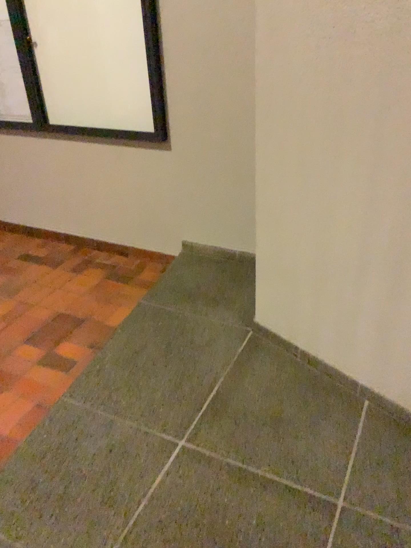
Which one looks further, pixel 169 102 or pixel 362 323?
pixel 169 102

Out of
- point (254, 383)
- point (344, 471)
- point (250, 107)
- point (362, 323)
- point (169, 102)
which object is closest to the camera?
point (344, 471)

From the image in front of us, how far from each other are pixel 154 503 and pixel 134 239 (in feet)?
6.63

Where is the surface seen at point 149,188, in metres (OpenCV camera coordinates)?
(-0.36, -0.52, 2.98)

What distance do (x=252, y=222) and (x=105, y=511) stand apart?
1.78 m

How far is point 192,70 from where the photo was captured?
246 centimetres

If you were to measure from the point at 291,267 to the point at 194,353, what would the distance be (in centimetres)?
61

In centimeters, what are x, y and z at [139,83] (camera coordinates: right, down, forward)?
(-38, -107, 264)

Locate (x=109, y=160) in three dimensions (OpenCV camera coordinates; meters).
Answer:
(-0.63, -0.71, 3.03)

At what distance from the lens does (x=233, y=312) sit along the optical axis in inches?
94.6

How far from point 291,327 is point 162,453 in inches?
30.9

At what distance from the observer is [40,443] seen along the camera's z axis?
67.7 inches

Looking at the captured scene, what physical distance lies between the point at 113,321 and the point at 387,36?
198 centimetres

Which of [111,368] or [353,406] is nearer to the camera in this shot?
[353,406]

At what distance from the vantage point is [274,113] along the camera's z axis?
1689 millimetres

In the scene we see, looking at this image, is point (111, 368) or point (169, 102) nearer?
point (111, 368)

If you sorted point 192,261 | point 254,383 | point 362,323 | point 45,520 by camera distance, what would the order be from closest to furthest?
point 45,520 < point 362,323 < point 254,383 < point 192,261

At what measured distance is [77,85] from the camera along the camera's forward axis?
9.34 feet

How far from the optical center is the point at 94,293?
9.58 feet

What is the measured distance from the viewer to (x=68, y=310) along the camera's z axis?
9.08 feet

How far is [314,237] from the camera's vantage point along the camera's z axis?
1.76 meters

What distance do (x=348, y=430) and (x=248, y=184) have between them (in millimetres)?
1459

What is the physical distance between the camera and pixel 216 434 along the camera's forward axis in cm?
172
